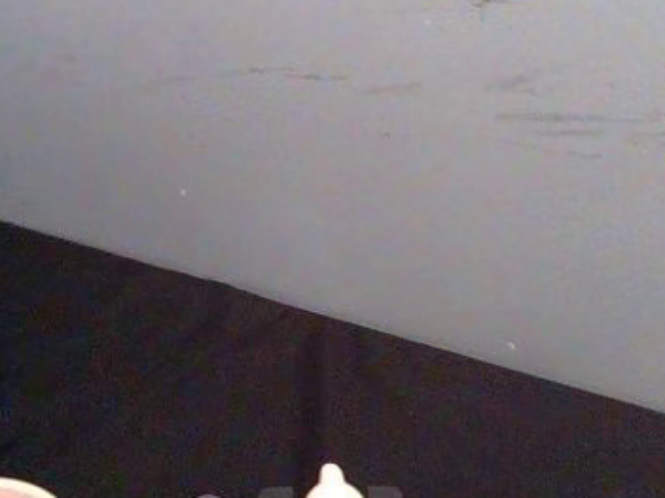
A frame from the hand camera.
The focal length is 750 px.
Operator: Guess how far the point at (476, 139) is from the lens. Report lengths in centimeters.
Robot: 43.3
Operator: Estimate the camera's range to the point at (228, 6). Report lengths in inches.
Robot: 19.8
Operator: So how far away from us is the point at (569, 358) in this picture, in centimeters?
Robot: 45.2
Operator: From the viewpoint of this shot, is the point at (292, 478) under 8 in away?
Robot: No
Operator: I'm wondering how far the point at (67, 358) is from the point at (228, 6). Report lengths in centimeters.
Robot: 27.4
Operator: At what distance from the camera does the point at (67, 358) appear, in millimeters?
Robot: 533
